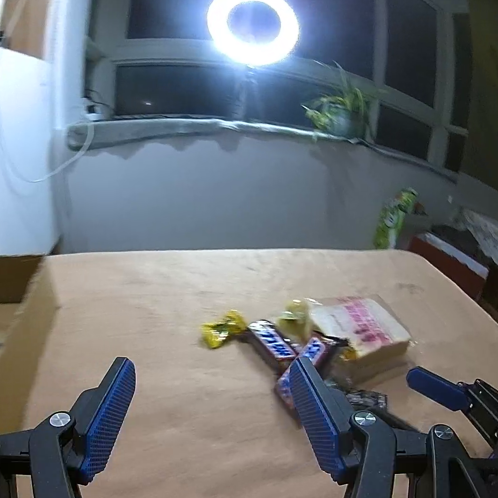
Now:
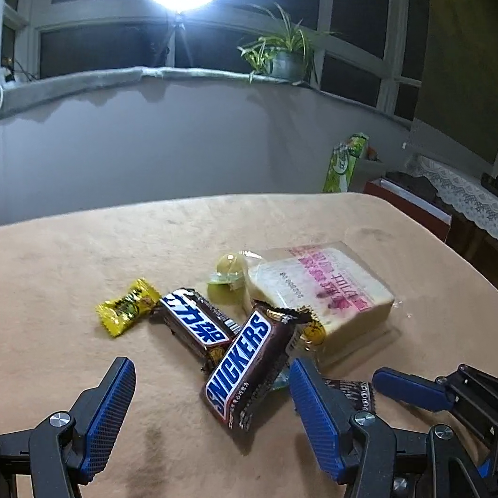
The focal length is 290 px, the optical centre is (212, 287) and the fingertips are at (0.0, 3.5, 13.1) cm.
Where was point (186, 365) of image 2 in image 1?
[262, 371]
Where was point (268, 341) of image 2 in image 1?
[319, 356]
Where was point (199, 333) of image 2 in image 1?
[274, 350]
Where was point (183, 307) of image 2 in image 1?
[264, 332]
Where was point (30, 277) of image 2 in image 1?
[140, 298]
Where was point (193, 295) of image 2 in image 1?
[271, 325]
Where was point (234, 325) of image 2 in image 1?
[297, 347]
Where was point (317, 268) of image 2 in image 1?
[356, 313]
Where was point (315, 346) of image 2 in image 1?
[349, 363]
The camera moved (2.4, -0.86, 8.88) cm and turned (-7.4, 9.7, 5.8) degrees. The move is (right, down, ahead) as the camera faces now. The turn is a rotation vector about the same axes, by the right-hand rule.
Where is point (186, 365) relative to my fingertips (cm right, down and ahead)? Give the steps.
Match in image 1: (262, 371)
Lens distortion: small
Without the rotation = (262, 371) rotated by (7.4, -9.7, -5.8) degrees = (218, 328)
Shift in y = 328 - 365 = -37 px
Pixels from centre = 328 - 287 = 41 px
Depth = (focal length * move down - pixels from centre * move ahead) / shift = (290 * (-0.86) - 41 * 8.88) / (-37) = (-249.4 - 364.08) / (-37) = -613.48 / (-37) = 16.6 cm
Right of the camera = (x - centre x) * depth / focal length = (186 - 212) * 16.6 / 290 = -1.5 cm
Down from the camera = (y - centre y) * depth / focal length = (365 - 287) * 16.6 / 290 = 4.5 cm
From the fingertips = (right, down, depth) - fingertips = (-1.5, 4.5, 16.6) - (0.0, 3.5, 13.1) = (-1.5, 1.0, 3.5) cm
Between the fingers? no
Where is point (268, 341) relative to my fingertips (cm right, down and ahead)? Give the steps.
Match in image 1: (319, 356)
Lens distortion: too large to triangulate
Estimated depth: about 14.0 cm
Right of the camera = (x - centre x) * depth / focal length = (268 - 212) * 14.0 / 290 = 2.7 cm
Down from the camera = (y - centre y) * depth / focal length = (341 - 287) * 14.0 / 290 = 2.6 cm
From the fingertips = (right, down, depth) - fingertips = (2.7, 2.6, 14.0) - (0.0, 3.5, 13.1) = (2.7, -0.9, 0.9) cm
Between the fingers? maybe
